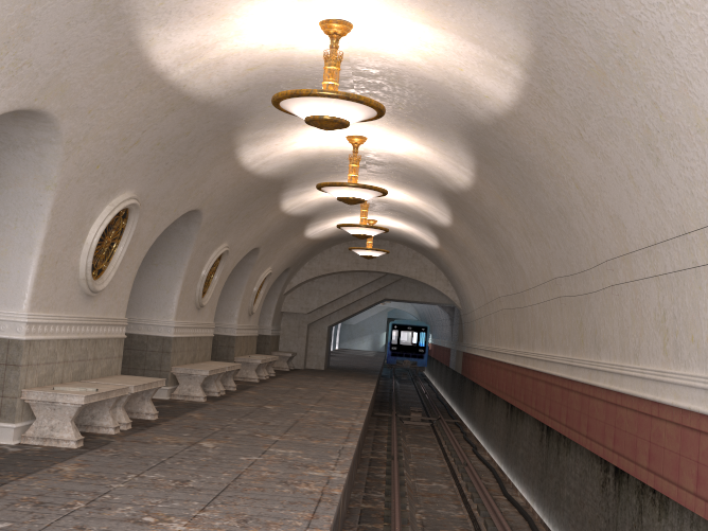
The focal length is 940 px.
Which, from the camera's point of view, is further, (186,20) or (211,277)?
(211,277)

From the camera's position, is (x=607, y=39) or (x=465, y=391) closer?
(x=607, y=39)

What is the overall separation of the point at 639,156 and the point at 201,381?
970 centimetres

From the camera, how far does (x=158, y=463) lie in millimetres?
8410

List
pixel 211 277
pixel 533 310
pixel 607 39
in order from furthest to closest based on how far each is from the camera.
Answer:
1. pixel 211 277
2. pixel 533 310
3. pixel 607 39

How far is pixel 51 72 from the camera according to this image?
7142 millimetres

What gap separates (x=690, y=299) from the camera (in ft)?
21.6

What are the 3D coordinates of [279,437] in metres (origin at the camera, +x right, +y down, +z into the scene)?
(-0.88, 2.02, 11.11)

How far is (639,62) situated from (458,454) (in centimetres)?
1367

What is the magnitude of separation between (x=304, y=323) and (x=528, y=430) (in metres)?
15.0

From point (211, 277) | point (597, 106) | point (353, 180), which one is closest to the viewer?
point (597, 106)

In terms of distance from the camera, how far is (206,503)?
6778mm

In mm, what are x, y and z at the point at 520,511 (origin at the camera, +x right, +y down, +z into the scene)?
(2315, 3408, 13036)

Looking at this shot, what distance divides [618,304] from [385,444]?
11870mm

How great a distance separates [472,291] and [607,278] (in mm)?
13646

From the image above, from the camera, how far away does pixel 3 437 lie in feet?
29.0

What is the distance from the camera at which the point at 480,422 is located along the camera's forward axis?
72.6 ft

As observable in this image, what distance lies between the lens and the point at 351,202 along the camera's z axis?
12987mm

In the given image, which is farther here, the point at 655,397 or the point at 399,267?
the point at 399,267

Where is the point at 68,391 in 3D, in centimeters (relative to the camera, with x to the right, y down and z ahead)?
(-275, 121, 911)

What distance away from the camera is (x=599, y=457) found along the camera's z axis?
9.74 meters

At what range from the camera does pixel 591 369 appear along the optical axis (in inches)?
389

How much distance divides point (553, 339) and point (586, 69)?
6.28 metres
